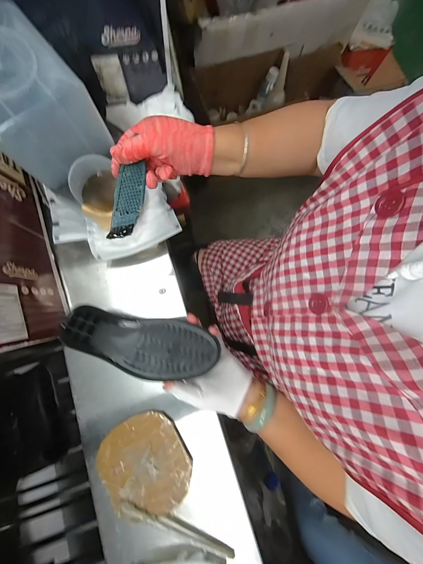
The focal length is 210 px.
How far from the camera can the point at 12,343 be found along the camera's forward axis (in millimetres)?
282

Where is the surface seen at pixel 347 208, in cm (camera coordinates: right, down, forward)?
(14.9, -8.1, 22.7)

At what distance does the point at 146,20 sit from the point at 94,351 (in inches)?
20.47

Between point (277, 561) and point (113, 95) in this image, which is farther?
point (277, 561)

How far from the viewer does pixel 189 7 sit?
2.277ft

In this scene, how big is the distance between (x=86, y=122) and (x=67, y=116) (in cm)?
2.5

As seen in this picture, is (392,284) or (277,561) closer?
(392,284)

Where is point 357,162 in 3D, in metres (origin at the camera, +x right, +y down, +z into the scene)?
(0.159, -0.131, 0.225)

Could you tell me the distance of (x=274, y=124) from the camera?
0.955 feet

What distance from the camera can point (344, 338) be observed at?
0.209 meters

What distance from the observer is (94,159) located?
0.309 m

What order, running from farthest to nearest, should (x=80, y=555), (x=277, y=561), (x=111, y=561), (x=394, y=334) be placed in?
(x=277, y=561)
(x=80, y=555)
(x=111, y=561)
(x=394, y=334)

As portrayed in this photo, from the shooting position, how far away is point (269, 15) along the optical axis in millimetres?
801

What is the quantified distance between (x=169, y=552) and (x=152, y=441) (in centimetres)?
16.6

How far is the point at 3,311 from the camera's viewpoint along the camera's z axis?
28.0cm

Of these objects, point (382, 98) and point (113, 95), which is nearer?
point (382, 98)

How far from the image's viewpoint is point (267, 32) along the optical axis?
0.834m

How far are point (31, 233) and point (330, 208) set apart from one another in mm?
489

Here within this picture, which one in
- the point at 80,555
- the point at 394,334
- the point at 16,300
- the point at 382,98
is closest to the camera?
the point at 394,334

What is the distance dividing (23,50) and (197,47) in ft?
2.798

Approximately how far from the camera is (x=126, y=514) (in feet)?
1.086

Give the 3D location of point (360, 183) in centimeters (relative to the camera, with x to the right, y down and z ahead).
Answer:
(15.2, -10.1, 21.2)

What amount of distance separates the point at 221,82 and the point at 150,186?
1.045 m
